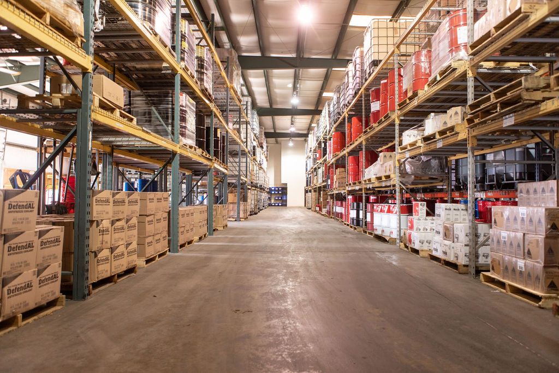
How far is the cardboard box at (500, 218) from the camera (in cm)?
376.8
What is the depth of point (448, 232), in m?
4.711
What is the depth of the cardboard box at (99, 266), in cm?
352.2
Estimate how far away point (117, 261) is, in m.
3.875
